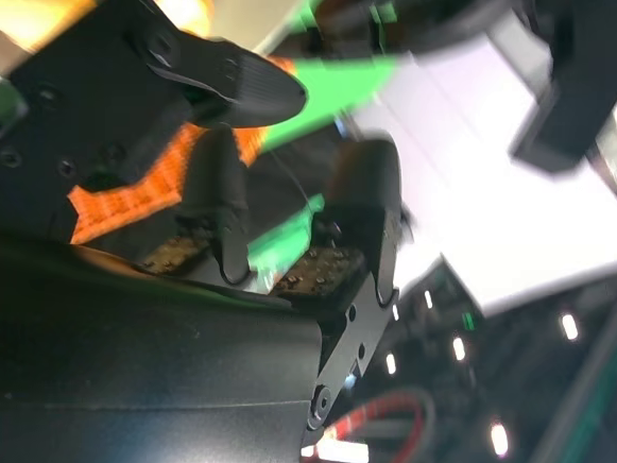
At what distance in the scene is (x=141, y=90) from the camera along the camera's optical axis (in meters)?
0.07

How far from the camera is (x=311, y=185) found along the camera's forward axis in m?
1.16

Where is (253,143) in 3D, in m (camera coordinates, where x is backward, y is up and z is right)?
(-0.498, 0.106, -0.066)

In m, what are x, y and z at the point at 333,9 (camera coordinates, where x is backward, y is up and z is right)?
(-0.224, 0.123, 0.014)

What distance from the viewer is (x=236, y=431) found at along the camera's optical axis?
6.4cm

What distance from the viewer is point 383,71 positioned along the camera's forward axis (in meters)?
0.83

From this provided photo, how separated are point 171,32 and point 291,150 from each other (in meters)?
1.09

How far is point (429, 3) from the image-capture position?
9.34 inches

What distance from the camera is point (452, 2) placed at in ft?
0.75

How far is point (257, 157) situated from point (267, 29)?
82.5 cm

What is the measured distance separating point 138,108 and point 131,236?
35.11 inches

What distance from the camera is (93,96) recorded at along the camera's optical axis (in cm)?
6.6

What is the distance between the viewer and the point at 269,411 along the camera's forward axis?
0.228ft

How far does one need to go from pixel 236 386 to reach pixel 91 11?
0.207 feet

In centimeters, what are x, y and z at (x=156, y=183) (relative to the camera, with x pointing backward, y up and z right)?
(-45.1, 5.2, -16.4)

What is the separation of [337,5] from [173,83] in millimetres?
180

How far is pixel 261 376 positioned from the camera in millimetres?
68
